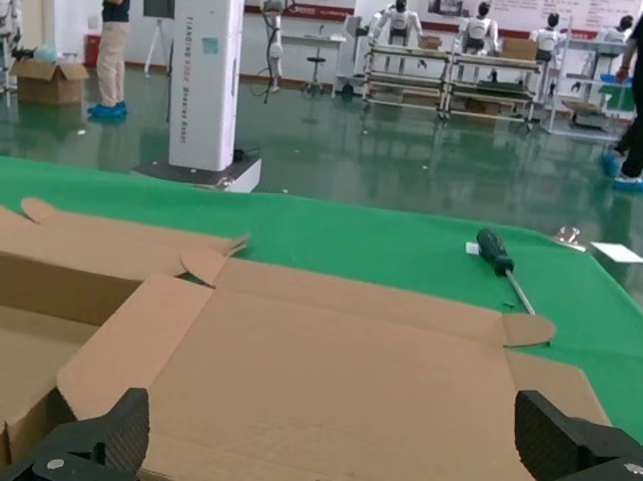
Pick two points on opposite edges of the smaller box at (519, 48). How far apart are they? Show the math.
True span ≈ 36.3 cm
Opposite edges: (503, 47), (537, 50)
Span in the image = √((537 − 503)² + (50 − 47)²) = 34 px
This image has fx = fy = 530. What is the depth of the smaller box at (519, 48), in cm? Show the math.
Depth = focal length × true span ÷ span in the image = 530 × 36.3 ÷ 34 = 565.9 cm
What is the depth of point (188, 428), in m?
0.29
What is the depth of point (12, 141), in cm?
394.3
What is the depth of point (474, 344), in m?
0.40
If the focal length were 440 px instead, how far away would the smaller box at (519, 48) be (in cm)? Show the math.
Depth = focal length × true span ÷ span in the image = 440 × 36.3 ÷ 34 = 469.8 cm
